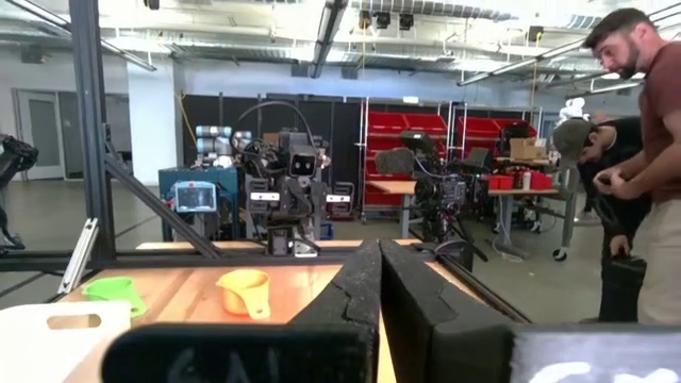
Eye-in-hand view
the yellow cup span across: 2.9 inches
depth reading for the yellow cup: 22.6 inches
